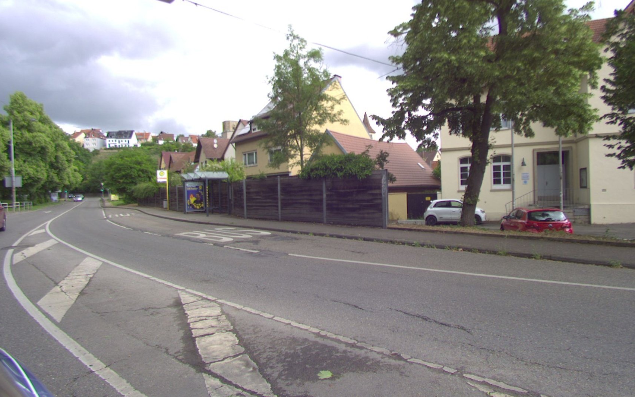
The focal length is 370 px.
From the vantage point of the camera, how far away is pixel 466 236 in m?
10.8

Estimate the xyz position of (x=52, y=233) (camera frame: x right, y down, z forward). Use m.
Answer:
(-11.78, 1.51, 16.67)

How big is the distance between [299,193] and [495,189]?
14.0 metres

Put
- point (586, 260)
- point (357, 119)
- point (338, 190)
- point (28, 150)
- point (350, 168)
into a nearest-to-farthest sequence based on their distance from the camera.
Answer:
1. point (586, 260)
2. point (350, 168)
3. point (338, 190)
4. point (357, 119)
5. point (28, 150)

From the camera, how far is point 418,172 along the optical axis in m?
34.8

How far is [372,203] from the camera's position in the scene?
13564 mm

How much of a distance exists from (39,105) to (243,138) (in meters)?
42.3

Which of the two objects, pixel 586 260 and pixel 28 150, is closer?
pixel 586 260

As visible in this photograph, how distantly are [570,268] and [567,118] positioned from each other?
28.2ft

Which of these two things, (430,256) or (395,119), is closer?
(430,256)

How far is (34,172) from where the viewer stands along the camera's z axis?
49062 mm

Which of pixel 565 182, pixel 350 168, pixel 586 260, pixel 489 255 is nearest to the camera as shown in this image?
pixel 586 260

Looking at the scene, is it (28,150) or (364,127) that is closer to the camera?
(364,127)

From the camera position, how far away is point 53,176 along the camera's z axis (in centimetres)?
5810

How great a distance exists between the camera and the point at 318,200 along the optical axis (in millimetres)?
15710

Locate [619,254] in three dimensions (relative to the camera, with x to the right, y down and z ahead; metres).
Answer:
(6.08, 1.09, 7.46)

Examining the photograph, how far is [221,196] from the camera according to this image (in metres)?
25.2

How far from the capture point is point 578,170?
71.5 ft

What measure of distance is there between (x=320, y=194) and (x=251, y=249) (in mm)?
5440

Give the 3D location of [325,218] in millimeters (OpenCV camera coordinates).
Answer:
(334, 793, 15395)

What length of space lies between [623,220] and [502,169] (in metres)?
8.74

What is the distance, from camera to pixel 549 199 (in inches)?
910

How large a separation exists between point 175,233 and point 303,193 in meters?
5.72
